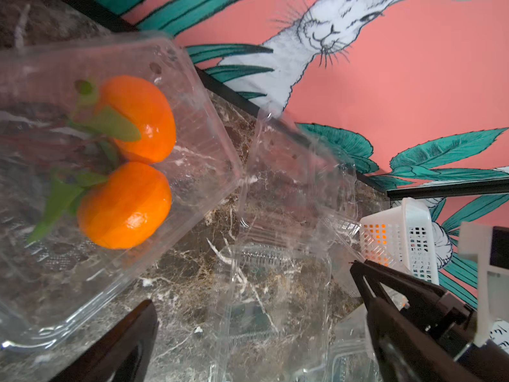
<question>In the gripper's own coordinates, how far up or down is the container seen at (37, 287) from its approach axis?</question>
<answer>3.9 centimetres down</answer>
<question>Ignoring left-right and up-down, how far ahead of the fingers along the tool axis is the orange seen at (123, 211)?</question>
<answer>Around 5.8 centimetres</answer>
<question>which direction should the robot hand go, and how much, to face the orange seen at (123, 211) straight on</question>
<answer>9.0 centimetres to the left, 1.1 centimetres up</answer>
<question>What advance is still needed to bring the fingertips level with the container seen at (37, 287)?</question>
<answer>Around 4.3 centimetres</answer>
